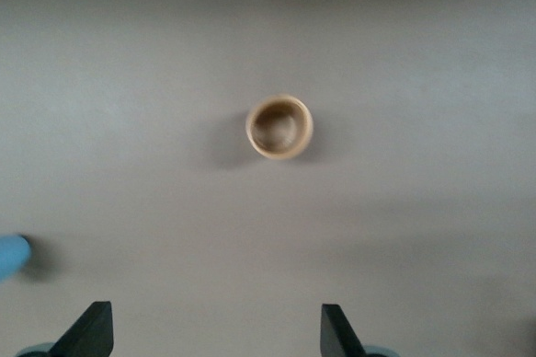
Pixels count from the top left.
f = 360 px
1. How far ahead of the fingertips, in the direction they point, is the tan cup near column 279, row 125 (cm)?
42.5 cm
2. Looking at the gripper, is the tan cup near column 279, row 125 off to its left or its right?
right
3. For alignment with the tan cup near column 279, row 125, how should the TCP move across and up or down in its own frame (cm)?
7.3 cm to the right; 10.2 cm up
